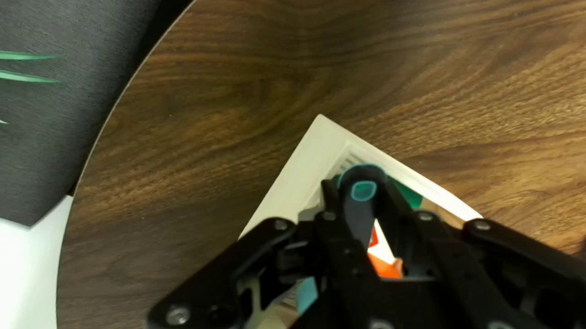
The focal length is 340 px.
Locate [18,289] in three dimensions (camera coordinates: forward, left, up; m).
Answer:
(0.792, 0.650, -0.292)

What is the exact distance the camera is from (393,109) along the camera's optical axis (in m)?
0.229

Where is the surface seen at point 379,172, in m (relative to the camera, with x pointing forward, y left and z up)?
(0.164, -0.041, -0.003)

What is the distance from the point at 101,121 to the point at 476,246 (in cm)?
97.4

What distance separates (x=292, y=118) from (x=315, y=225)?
10.9 centimetres

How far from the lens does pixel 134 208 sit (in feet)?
0.725

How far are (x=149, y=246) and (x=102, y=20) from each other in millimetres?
691

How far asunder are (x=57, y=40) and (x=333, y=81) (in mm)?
744

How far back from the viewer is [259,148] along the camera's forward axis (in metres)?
0.222

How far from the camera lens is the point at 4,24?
0.667 metres

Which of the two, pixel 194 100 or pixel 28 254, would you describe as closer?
pixel 194 100

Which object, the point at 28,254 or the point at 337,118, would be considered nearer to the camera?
the point at 337,118

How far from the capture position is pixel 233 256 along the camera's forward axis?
10.3cm

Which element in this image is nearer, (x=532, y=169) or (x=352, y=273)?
(x=352, y=273)

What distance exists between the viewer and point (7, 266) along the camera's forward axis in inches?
32.00

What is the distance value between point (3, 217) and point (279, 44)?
1.023 metres

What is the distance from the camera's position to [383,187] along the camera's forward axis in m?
0.158

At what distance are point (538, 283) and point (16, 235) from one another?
112.6cm

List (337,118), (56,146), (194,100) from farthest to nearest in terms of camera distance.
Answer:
(56,146) > (337,118) > (194,100)

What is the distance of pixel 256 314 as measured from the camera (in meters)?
0.101

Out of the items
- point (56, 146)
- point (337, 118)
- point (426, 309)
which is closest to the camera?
point (426, 309)

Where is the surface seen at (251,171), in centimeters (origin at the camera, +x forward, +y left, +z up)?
(22.7, 2.9, -0.4)

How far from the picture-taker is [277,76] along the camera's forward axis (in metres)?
0.207
